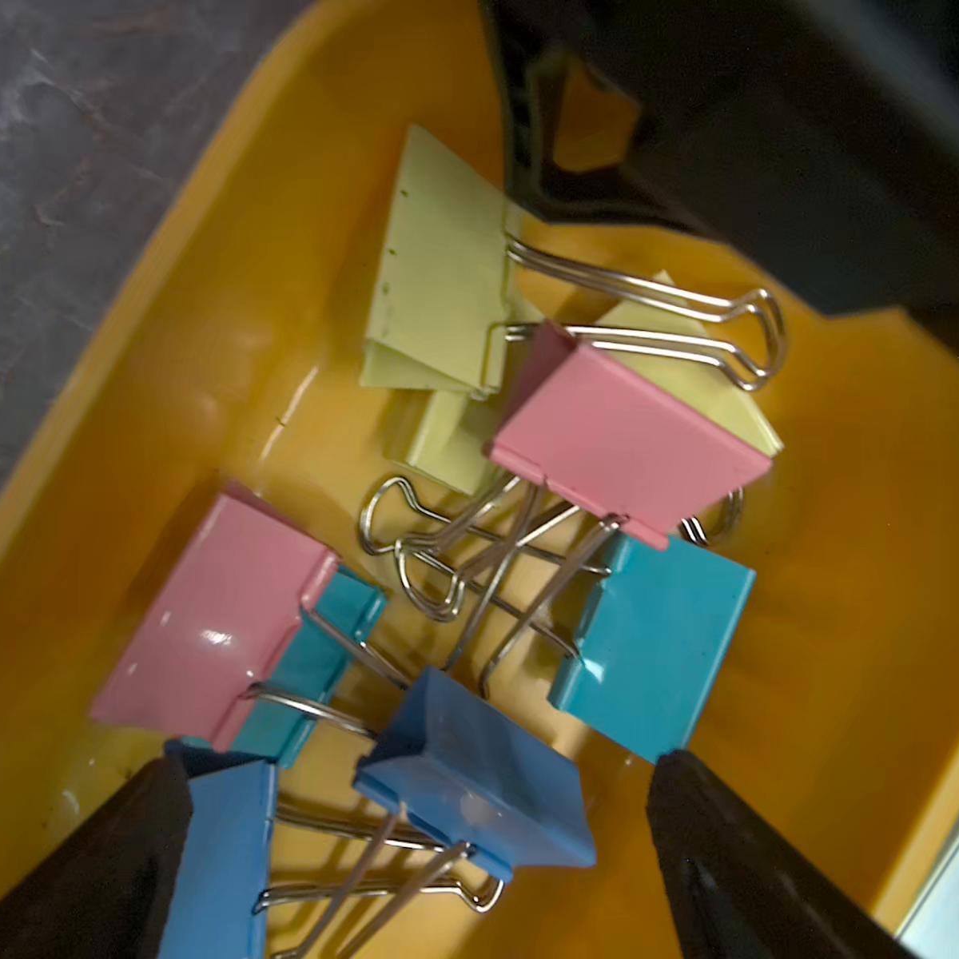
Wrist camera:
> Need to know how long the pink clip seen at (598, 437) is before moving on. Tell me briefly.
Roughly 0.050 m at its longest.
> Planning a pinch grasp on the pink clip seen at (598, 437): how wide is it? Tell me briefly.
Probably around 0.031 m.
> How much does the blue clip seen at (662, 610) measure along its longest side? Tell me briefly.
0.050 m.
